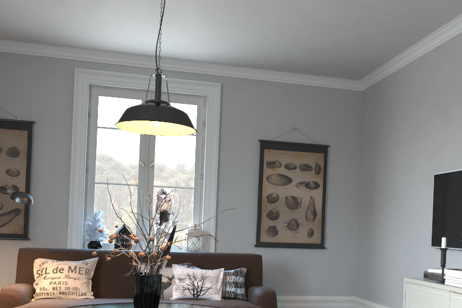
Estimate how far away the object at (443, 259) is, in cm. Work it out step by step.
Endpoints: (443, 236), (443, 282)
True size ≈ 30.2 cm
Size in pixels = 282 - 236 = 46 px
Focal length ≈ 530 px
Distance from the camera = focal length · true size / size in pixels = 530 · 30.2 / 46 = 348.0 cm
